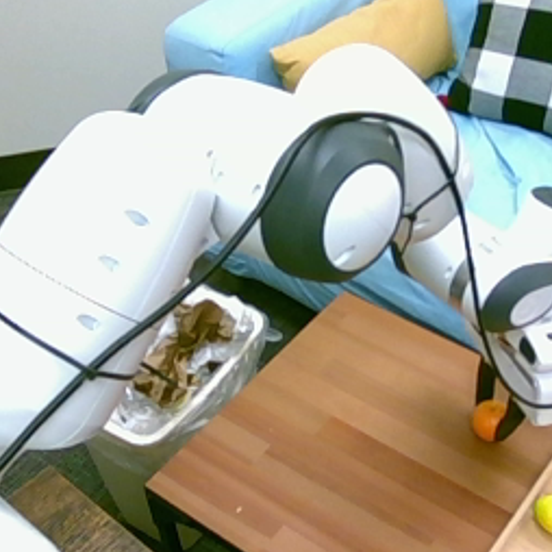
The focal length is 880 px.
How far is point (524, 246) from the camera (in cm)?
90.3
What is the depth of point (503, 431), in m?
1.129
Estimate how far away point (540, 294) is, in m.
0.898
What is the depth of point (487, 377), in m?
1.148
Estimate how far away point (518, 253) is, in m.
0.899
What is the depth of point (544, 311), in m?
0.929
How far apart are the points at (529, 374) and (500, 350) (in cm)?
6.1
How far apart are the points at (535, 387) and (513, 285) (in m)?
0.183
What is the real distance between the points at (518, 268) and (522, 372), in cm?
19.3
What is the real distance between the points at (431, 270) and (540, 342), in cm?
15.7
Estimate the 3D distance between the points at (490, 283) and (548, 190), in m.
0.137
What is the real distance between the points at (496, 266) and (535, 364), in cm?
14.9
